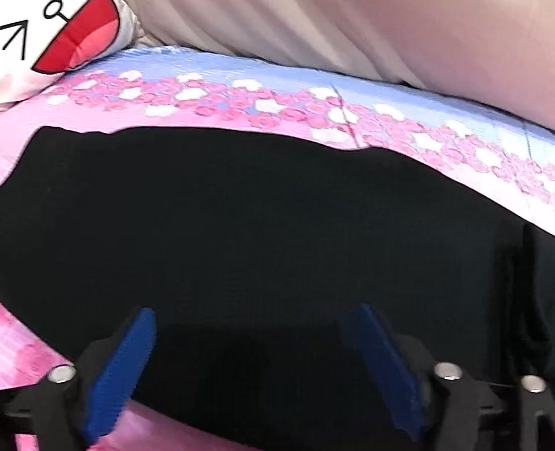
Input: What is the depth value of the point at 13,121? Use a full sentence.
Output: As far as I can tell, the point at 13,121 is 326 mm from the camera.
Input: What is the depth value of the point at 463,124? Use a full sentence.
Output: As far as I can tell, the point at 463,124 is 382 mm from the camera.
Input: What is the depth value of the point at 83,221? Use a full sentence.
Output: As far as I can tell, the point at 83,221 is 192 mm from the camera.
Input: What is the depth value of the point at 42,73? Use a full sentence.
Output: As far as I can tell, the point at 42,73 is 376 mm from the camera.
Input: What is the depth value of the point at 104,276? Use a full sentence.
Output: As far as I can tell, the point at 104,276 is 169 mm from the camera.
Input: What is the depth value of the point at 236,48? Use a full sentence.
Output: As far as I can tell, the point at 236,48 is 465 mm from the camera.
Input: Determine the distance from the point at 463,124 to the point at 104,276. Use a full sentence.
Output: The actual distance between the point at 463,124 and the point at 104,276 is close to 449 mm.
